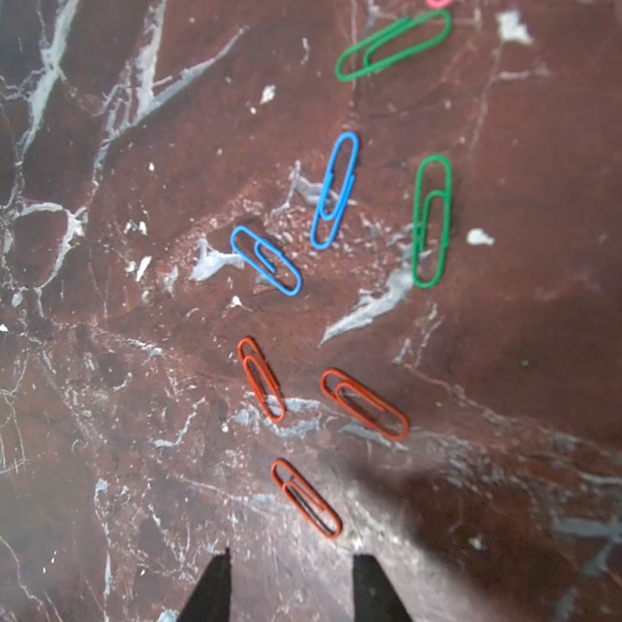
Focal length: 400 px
Operator: Sweeping your gaze up the frame from its lower edge, which would you notice first, the red clip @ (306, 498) or the green paperclip @ (401, 25)?
(A) the green paperclip (B) the red clip
Robot: (B)
Operator: Measuring each object's horizontal distance from the right edge of the image, which is farther, the green paperclip @ (401, 25) or the red clip?
(A) the green paperclip (B) the red clip
Robot: (B)
Operator: If x-coordinates increased from the right edge toward the left edge, would the green paperclip @ (401, 25) have a higher x-coordinate than the red clip?
(A) yes (B) no
Robot: (B)
